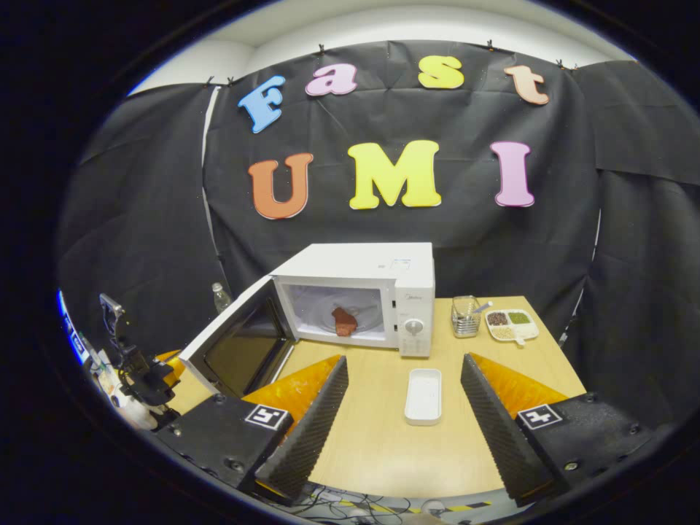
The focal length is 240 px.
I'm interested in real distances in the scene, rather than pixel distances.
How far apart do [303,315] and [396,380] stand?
339 mm

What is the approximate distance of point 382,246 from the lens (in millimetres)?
729

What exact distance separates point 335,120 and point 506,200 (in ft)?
2.54

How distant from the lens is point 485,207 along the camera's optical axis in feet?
2.46

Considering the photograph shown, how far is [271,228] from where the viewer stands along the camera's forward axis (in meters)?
0.98

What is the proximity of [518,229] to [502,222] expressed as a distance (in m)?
0.08

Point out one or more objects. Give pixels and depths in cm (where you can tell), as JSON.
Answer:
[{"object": "door", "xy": [238, 346], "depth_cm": 41.1}, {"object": "mesh holder", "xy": [466, 316]}, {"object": "food", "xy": [343, 321], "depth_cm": 64.5}, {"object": "sectioned plate", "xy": [511, 325], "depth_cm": 56.6}, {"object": "microwave oven", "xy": [358, 292]}, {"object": "white dish", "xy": [424, 396], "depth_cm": 39.1}]

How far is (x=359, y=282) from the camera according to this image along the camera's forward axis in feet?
1.66

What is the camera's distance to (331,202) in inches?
36.26

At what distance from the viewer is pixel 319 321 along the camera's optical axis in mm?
673

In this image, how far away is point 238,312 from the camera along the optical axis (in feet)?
1.41

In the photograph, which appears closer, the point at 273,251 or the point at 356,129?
the point at 356,129

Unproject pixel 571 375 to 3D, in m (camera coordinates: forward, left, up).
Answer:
(0.306, -0.524, -0.327)

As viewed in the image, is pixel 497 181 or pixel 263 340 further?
pixel 497 181

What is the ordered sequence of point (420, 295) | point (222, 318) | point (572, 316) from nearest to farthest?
1. point (222, 318)
2. point (420, 295)
3. point (572, 316)

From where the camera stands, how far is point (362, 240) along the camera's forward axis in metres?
0.95

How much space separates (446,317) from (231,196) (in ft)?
3.38

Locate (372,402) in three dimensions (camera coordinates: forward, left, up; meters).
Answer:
(0.416, -0.031, -0.341)
